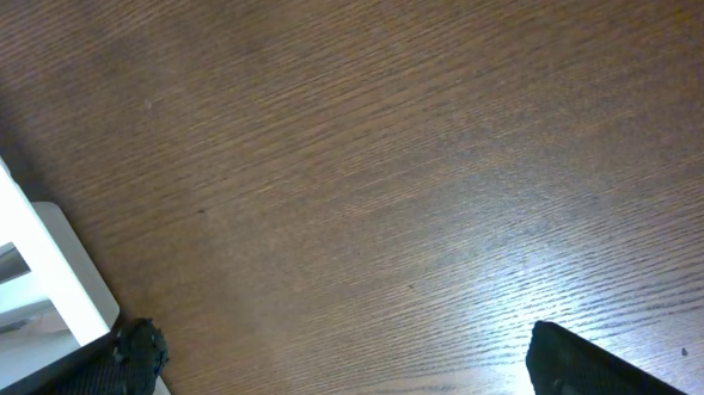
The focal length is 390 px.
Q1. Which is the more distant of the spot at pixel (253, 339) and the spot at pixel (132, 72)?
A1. spot at pixel (253, 339)

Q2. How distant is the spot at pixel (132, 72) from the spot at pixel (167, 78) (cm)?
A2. 2.0

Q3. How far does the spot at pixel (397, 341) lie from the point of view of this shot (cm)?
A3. 24.9

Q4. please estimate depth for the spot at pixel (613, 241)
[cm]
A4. 23.3

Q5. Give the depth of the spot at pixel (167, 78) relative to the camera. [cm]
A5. 20.9

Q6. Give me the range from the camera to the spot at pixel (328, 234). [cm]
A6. 23.1

